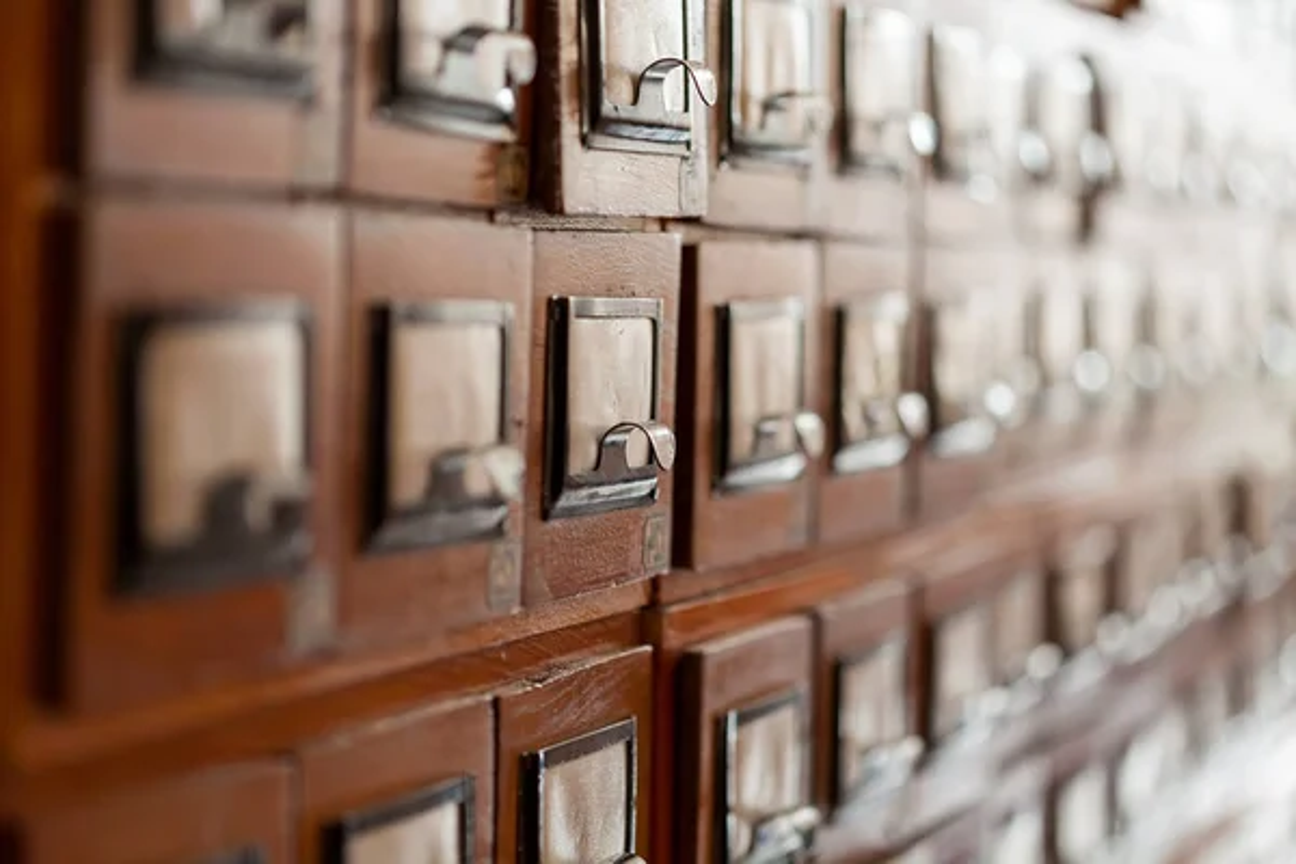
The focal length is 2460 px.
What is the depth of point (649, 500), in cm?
82.3
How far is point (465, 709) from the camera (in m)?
0.753
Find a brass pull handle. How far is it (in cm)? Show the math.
Position in the image: (471, 65)
Edge pixels: (415, 46), (534, 63)
Span in the image = √((534 − 415)² + (63 − 46)²) = 120 px
Physical span ≈ 3.5 cm
Depth = focal length × physical span / span in the image = 2460 × 3.5 / 120 = 71.8 cm
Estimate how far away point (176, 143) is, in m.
0.636
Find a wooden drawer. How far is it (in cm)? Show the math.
Position in the image: (199, 446)
Edge pixels: (178, 692), (225, 208)
Span in the image = √((225 − 178)² + (692 − 208)²) = 486 px
Physical span ≈ 12.7 cm
Depth = focal length × physical span / span in the image = 2460 × 12.7 / 486 = 64.3 cm
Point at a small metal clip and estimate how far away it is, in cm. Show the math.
Position in the image: (456, 500)
Edge pixels: (379, 545), (523, 459)
Span in the image = √((523 − 379)² + (545 − 459)²) = 168 px
Physical span ≈ 4.9 cm
Depth = focal length × physical span / span in the image = 2460 × 4.9 / 168 = 71.8 cm
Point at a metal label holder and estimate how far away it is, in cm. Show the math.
Position in the image: (221, 497)
Edge pixels: (210, 307), (210, 588)
Span in the image = 588 − 307 = 281 px
Physical span ≈ 7.3 cm
Depth = focal length × physical span / span in the image = 2460 × 7.3 / 281 = 63.9 cm
